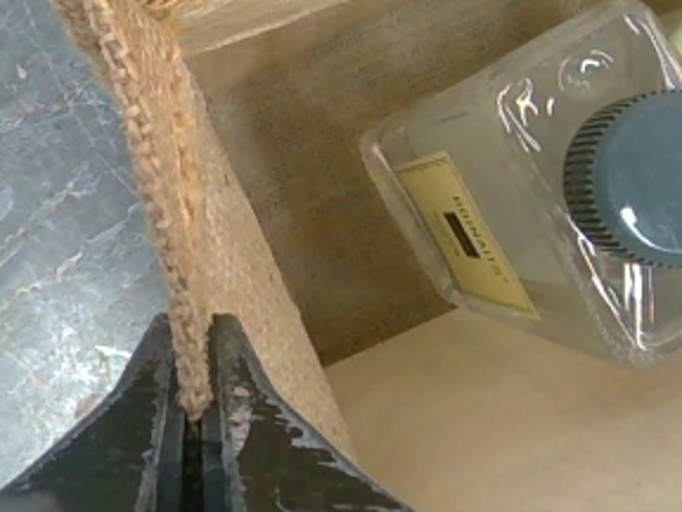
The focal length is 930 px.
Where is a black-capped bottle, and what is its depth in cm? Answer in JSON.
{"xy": [623, 197], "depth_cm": 17.9}
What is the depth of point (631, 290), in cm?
19.6
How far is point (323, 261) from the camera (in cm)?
35.3
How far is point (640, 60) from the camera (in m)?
0.20
